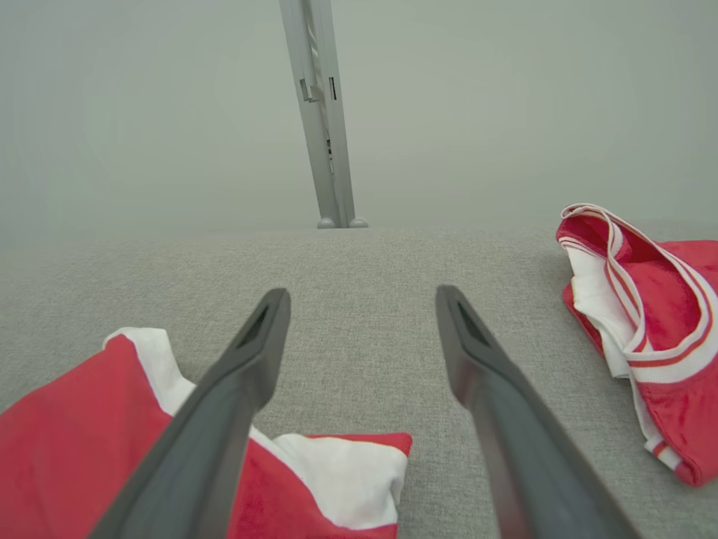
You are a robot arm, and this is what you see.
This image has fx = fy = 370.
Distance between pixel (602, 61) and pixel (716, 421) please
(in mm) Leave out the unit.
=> 553
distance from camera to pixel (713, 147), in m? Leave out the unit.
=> 0.581
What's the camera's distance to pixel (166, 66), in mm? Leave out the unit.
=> 644
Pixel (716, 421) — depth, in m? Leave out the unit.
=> 0.182
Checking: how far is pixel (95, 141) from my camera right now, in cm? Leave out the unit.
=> 74.6
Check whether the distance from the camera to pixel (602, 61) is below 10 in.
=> Nope.
